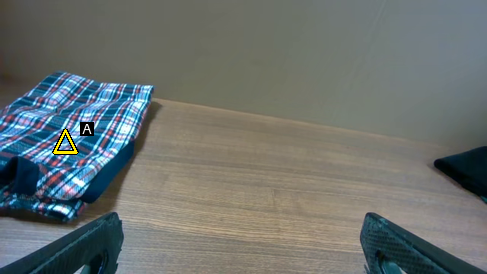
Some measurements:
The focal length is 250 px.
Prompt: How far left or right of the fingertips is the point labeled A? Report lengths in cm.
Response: 26.1 cm left.

